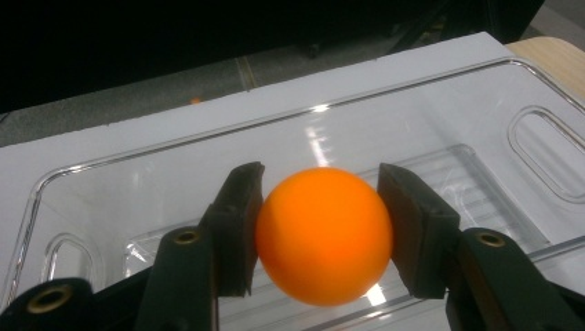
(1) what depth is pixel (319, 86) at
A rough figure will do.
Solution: 11 inches
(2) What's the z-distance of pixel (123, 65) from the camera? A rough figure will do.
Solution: 38 inches
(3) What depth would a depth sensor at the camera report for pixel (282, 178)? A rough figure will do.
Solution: 8 inches
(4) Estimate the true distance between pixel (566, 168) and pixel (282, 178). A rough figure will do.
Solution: 8 inches
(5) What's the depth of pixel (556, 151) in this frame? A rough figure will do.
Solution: 8 inches
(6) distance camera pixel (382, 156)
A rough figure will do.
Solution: 9 inches
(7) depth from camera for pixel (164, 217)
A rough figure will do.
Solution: 8 inches
